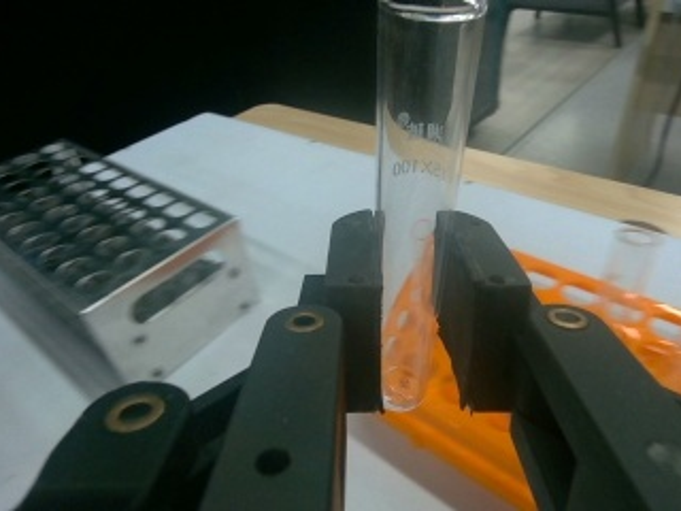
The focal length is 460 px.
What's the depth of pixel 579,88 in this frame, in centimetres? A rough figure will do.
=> Roughly 238 centimeters from the viewpoint.
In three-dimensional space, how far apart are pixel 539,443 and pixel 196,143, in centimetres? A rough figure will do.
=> Roughly 57 centimeters in a straight line.
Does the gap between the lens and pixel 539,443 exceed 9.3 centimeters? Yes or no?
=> No.
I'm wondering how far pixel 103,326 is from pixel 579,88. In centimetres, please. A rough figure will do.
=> roughly 271 centimeters
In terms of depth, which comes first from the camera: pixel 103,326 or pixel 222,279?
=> That's pixel 103,326.
